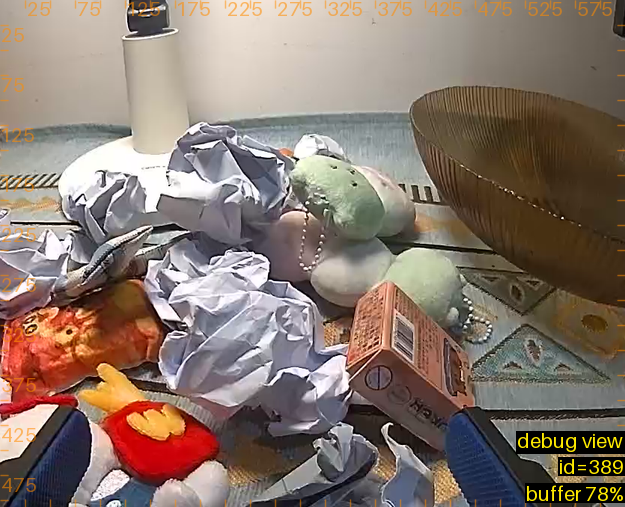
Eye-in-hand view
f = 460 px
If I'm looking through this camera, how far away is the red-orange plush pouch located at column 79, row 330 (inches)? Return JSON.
{"value_in": 7.3}

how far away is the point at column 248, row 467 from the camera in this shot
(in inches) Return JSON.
{"value_in": 6.3}

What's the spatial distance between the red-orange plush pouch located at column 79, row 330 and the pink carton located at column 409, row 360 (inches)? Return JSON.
{"value_in": 5.5}

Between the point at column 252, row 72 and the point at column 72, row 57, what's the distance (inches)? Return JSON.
{"value_in": 7.3}

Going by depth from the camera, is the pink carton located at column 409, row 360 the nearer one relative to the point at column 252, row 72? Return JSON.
{"value": true}

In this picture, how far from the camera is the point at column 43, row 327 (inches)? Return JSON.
{"value_in": 7.2}

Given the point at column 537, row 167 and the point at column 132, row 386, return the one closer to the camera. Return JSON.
{"value": "point at column 132, row 386"}

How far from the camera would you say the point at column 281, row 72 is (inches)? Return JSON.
{"value_in": 15.6}

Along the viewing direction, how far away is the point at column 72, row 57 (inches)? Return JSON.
{"value_in": 15.3}

